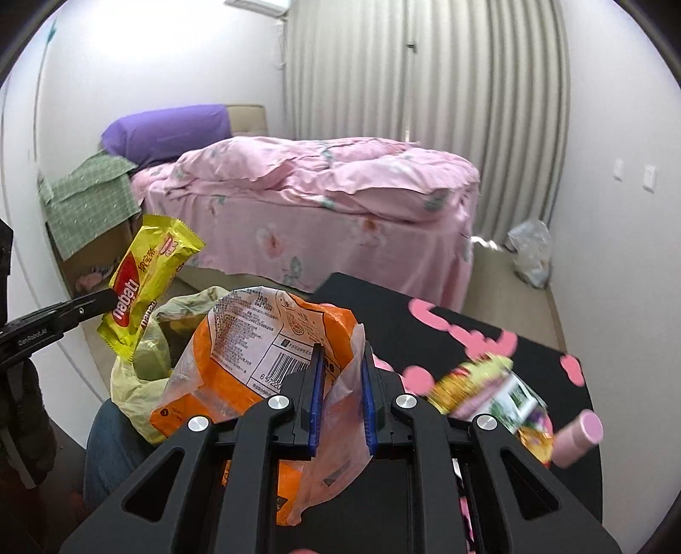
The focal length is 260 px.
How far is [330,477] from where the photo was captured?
0.090 m

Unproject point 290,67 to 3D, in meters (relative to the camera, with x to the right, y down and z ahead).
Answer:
(-0.540, -2.347, 2.084)

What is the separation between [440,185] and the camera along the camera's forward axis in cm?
42.7

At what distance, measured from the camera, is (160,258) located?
174 mm

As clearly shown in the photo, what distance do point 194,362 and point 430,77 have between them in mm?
2463

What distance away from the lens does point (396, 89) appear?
180.0cm

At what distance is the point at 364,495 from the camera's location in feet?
0.607

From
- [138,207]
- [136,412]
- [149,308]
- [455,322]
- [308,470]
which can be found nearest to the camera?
[308,470]

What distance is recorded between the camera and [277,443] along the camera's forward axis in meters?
0.062

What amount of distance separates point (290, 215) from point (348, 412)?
639mm

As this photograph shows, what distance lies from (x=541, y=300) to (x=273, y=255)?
1.612 meters

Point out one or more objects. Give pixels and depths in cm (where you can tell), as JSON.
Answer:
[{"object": "orange snack bag", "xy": [238, 354]}, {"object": "pink bottle", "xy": [579, 435]}, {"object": "black table", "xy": [545, 362], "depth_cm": 34.1}, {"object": "colourful wrapper", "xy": [490, 392], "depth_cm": 24.9}]

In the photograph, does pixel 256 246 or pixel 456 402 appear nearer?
pixel 456 402

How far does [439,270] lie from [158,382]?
560 mm

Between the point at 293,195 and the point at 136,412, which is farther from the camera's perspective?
the point at 293,195

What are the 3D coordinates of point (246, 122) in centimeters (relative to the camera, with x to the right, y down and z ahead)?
(-88.2, -151.5, 200.1)

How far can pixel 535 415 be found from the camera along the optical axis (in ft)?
0.744

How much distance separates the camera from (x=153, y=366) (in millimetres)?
328
